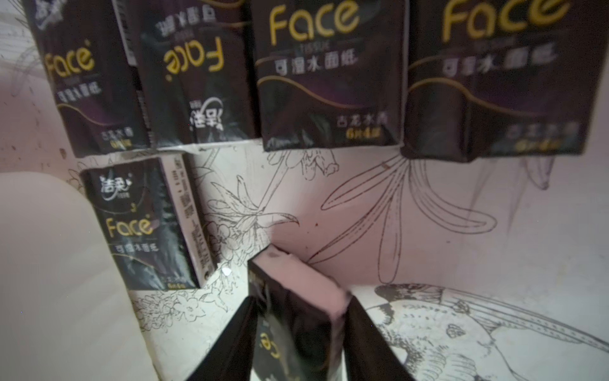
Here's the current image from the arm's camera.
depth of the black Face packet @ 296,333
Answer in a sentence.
The black Face packet @ 296,333 sits about 3.3 inches away.
